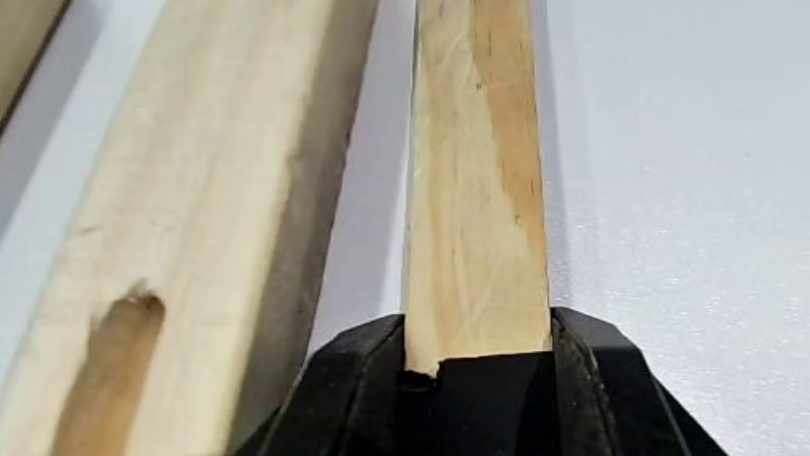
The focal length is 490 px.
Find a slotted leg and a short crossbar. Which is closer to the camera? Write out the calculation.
Slotted leg: pixel (161, 308), depth ≈ 8.6 cm
Short crossbar: pixel (474, 163), depth ≈ 11.0 cm
Compare the depths: 8.6 < 11.0
Closer to the camera: slotted leg
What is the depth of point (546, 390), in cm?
9.0
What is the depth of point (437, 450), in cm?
8.6
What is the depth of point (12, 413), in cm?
7.9
